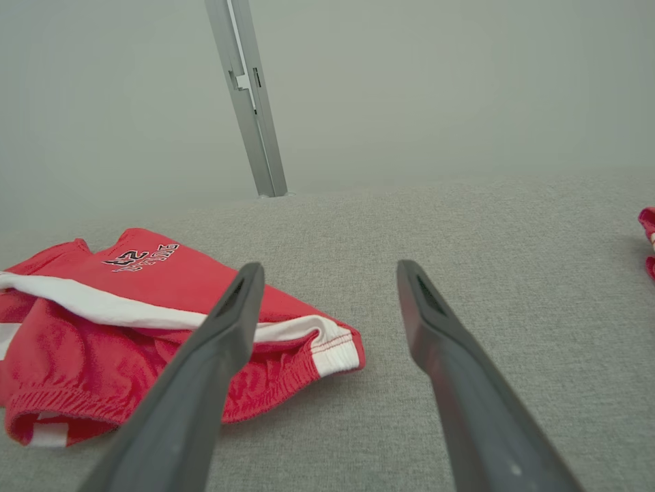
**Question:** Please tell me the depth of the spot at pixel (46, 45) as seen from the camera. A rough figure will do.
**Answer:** 640 mm.

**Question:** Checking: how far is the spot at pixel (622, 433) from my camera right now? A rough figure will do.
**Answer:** 163 mm.

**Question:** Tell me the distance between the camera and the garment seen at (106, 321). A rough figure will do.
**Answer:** 216 mm.

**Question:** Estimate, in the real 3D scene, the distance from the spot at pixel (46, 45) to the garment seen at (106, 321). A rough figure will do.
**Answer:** 756 mm.

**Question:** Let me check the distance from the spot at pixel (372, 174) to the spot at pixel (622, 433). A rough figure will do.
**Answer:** 629 mm.

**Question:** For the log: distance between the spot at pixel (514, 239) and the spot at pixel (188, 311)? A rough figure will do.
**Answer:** 268 mm.

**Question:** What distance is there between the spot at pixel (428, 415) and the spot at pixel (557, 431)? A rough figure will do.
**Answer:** 63 mm.

